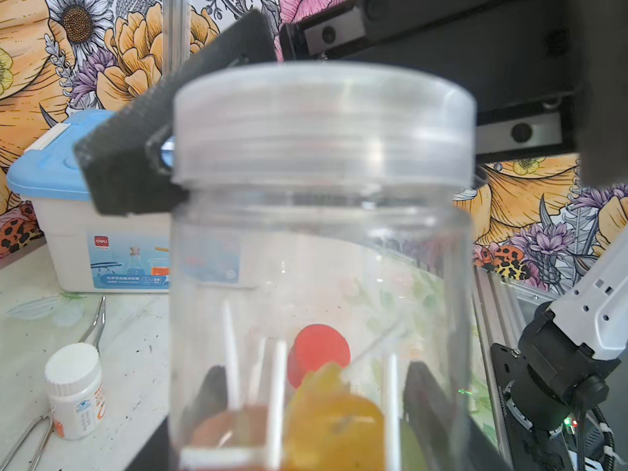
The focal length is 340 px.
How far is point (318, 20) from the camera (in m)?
0.132
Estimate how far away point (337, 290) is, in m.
0.057
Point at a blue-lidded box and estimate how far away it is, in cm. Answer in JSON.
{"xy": [112, 253], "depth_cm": 45.7}
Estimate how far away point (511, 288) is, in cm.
70.7
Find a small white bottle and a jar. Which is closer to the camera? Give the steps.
Small white bottle: at (74, 379), depth ≈ 31.3 cm
Jar: at (321, 329), depth ≈ 5.7 cm
Comparison: 5.7 < 31.3
Answer: jar
